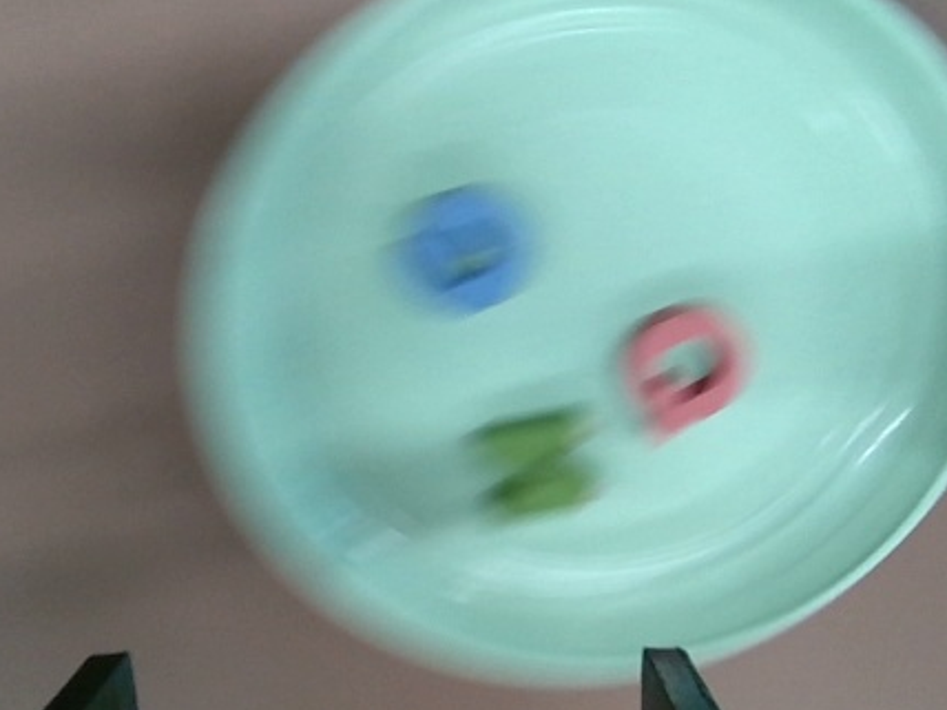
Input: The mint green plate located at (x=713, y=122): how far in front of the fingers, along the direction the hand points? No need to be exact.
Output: 2 in.
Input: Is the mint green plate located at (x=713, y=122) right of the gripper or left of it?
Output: Right.
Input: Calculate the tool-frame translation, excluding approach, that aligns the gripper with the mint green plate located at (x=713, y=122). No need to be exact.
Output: 3 in right, 4 in up.
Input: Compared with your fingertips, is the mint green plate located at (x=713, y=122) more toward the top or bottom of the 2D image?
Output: Top.
